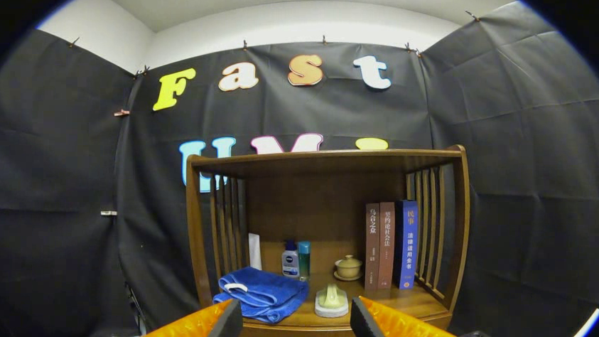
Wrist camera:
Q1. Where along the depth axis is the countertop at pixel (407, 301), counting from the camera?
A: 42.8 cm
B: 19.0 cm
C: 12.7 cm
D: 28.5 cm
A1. A

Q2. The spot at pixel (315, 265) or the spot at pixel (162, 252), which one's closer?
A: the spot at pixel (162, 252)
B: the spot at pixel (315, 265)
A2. B

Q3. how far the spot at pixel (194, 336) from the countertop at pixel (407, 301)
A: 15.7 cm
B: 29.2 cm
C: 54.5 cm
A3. C

